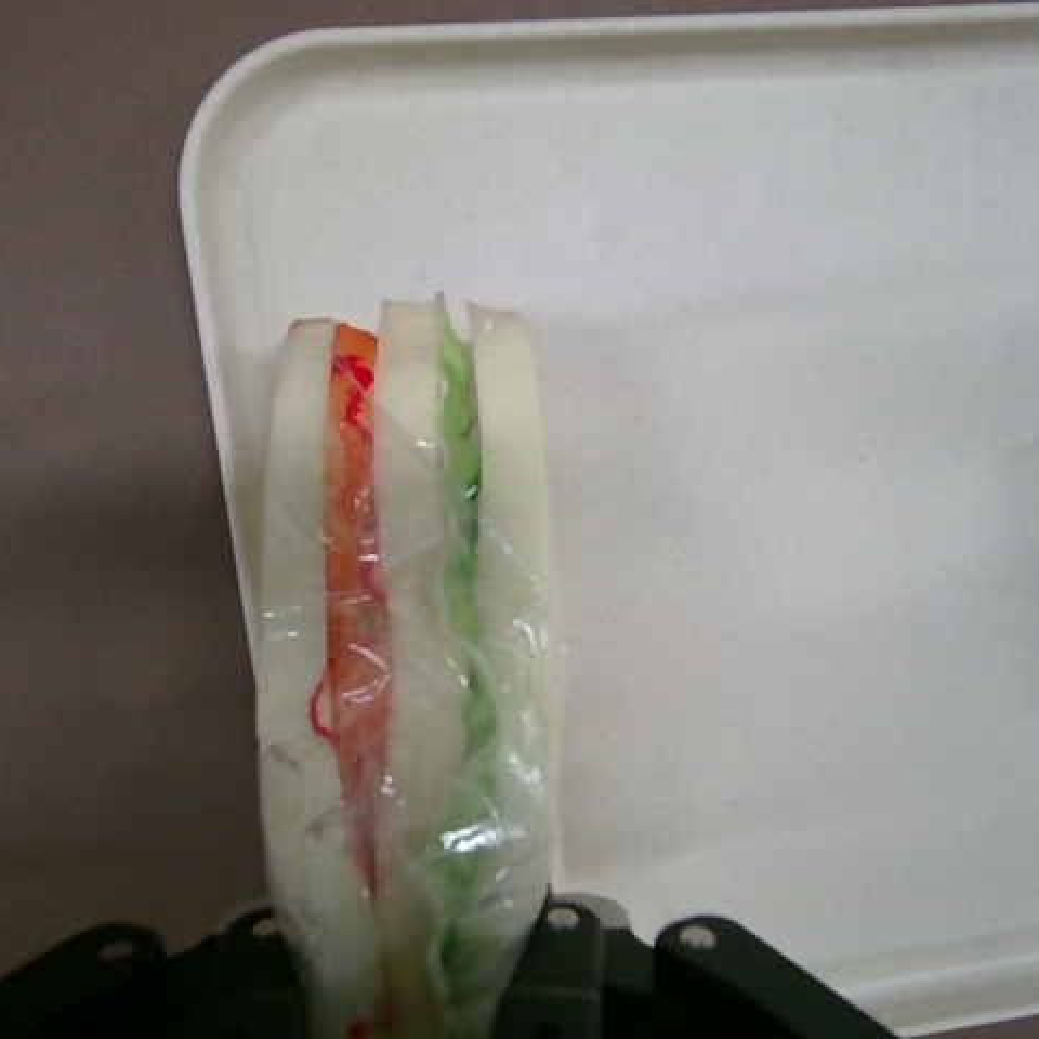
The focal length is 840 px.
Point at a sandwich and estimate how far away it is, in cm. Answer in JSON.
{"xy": [408, 672], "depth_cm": 10.7}
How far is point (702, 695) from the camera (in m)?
0.221
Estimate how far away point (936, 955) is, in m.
0.247
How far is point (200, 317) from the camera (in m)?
0.180
